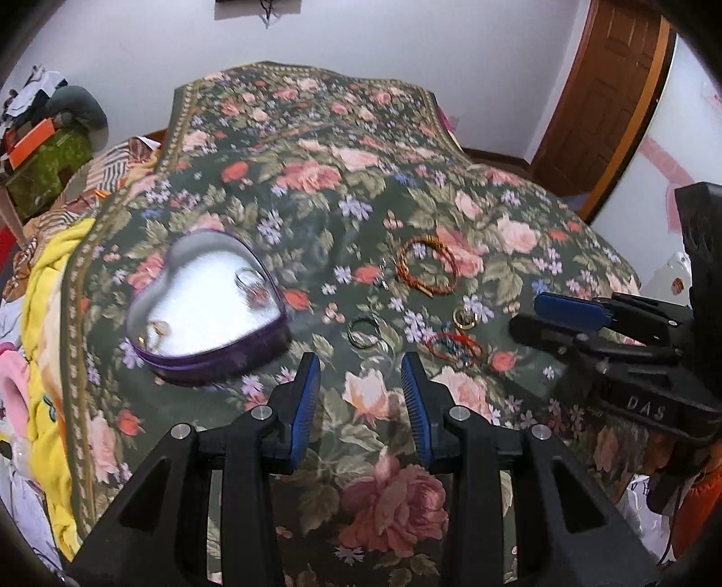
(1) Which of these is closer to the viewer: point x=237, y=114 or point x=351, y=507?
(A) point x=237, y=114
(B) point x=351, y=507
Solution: B
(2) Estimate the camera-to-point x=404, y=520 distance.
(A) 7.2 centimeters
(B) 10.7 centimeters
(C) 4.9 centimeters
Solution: B
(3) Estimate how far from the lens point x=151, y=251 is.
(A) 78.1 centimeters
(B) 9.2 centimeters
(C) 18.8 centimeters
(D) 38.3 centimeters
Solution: C
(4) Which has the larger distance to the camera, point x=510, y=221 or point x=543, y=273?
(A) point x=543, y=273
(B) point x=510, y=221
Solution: B
